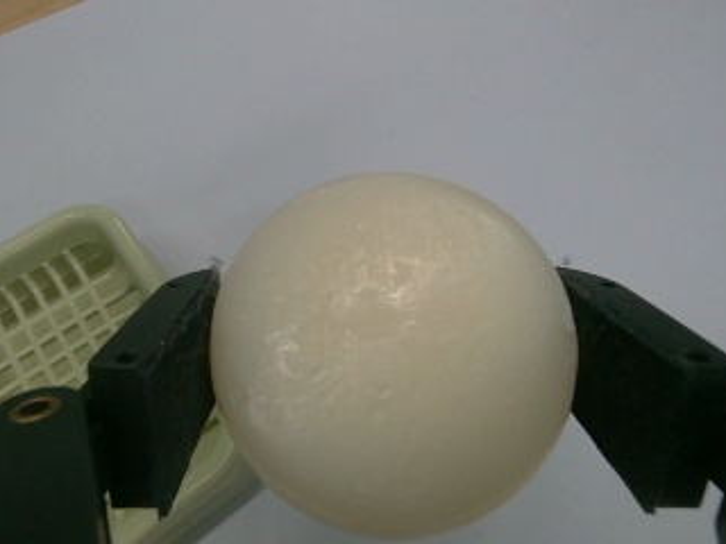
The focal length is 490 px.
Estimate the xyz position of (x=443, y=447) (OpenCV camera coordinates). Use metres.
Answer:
(0.011, 0.025, 0.070)

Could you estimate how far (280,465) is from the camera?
0.071 metres

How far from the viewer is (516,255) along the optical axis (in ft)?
0.270

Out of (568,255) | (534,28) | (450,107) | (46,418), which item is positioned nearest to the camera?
(46,418)

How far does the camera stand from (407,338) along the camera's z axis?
0.073m

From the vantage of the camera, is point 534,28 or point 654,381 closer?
point 654,381

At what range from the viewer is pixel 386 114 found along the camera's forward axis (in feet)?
0.826

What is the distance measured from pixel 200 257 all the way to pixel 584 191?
0.177m

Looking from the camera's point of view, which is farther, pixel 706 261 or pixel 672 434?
pixel 706 261

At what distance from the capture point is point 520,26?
0.285 m

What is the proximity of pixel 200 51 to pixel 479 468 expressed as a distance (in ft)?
0.898

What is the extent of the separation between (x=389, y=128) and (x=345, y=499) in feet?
0.680

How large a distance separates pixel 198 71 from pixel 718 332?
27.4cm

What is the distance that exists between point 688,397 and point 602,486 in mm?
128

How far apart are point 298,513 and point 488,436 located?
120mm

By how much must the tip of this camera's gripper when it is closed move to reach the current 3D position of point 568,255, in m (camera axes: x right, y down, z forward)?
(0.086, -0.015, 0.104)

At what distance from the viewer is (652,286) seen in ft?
0.695

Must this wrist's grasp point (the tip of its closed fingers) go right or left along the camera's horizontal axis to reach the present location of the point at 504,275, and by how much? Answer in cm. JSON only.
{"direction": "right", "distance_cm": 2.0}

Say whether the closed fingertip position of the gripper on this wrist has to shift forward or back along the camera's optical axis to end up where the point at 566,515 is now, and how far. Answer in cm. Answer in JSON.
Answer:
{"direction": "forward", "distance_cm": 5.7}

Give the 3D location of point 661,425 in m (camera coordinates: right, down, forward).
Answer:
(0.042, 0.022, 0.072)

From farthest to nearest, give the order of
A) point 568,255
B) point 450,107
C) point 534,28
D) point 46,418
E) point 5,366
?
point 534,28, point 450,107, point 568,255, point 5,366, point 46,418

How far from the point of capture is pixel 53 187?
0.226m

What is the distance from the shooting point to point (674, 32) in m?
0.285

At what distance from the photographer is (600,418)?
85 mm

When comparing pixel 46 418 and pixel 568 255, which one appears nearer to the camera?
pixel 46 418

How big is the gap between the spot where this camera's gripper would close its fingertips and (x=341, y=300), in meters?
0.039

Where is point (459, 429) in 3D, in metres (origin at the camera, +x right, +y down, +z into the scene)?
(0.014, 0.022, 0.071)
